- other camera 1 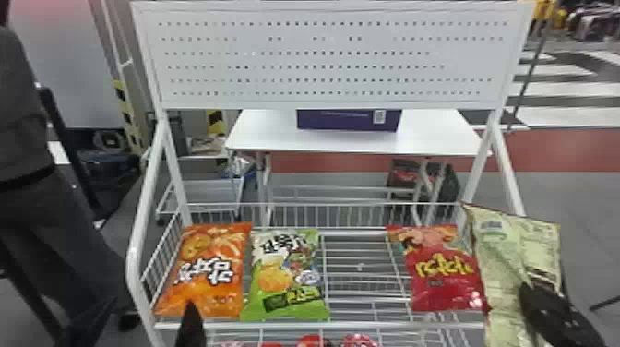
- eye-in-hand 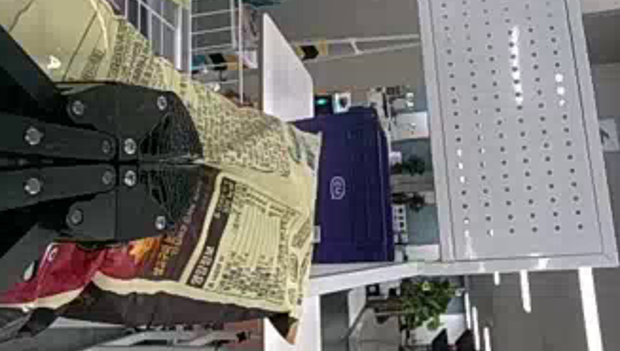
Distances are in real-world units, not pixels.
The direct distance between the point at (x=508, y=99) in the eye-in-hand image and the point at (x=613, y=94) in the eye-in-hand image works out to 2.94 m.
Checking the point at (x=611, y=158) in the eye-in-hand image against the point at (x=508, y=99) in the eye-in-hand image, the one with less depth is the point at (x=508, y=99) in the eye-in-hand image.
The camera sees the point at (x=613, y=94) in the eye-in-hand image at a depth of 2.68 m.
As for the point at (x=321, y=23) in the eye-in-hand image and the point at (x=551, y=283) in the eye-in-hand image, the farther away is the point at (x=551, y=283) in the eye-in-hand image.
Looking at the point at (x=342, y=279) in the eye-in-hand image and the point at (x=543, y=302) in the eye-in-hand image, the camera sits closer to the point at (x=342, y=279) in the eye-in-hand image.
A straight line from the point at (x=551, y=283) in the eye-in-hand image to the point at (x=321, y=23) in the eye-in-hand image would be 3.08 m long.
